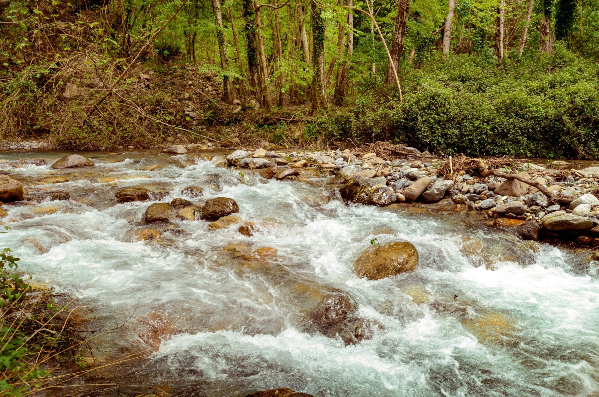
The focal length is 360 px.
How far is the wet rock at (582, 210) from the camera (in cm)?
581.2
